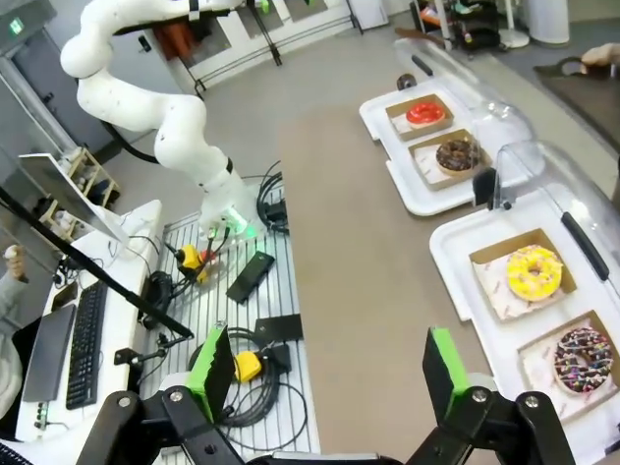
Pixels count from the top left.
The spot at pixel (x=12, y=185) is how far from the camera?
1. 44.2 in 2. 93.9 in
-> 2
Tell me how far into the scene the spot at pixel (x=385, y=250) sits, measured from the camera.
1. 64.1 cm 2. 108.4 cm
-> 1
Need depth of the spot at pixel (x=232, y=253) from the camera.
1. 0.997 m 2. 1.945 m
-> 1
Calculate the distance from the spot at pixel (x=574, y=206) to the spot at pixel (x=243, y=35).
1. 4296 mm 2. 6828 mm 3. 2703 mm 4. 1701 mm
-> 1
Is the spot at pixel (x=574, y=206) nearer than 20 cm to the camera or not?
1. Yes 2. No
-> 2
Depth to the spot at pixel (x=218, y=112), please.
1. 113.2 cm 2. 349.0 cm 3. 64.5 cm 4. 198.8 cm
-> 2
